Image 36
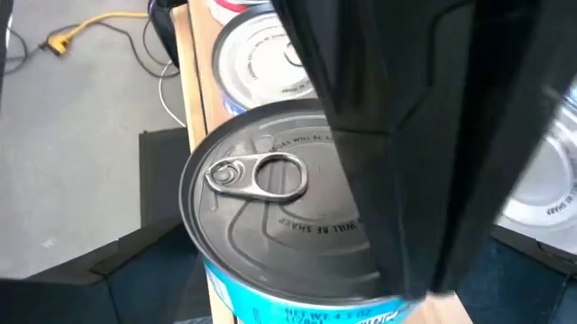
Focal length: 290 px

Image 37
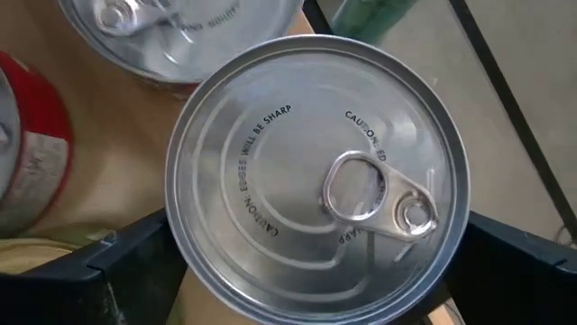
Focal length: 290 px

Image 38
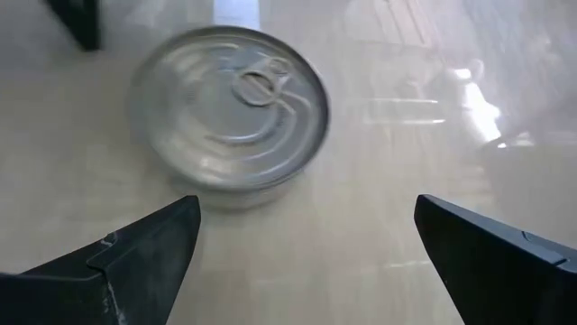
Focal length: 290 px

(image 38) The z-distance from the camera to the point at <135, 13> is 7.0 inches.
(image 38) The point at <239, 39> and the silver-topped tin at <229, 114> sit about 1.6 inches from each other.
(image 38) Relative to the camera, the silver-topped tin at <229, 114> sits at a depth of 5.3 inches.
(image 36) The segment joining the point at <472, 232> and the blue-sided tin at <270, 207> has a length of 2.3 inches.
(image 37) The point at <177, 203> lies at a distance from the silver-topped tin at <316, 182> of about 1.5 inches.
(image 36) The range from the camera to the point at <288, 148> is 4.1 inches.
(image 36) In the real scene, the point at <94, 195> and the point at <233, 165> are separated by 50.3 inches, point to point.
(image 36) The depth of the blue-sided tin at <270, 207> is 3.6 inches.
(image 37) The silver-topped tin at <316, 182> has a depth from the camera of 3.1 inches.
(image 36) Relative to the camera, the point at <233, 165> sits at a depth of 3.9 inches.
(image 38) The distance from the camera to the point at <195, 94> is 5.2 inches.
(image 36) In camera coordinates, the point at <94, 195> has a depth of 44.5 inches.
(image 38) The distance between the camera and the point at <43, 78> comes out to 5.8 inches.
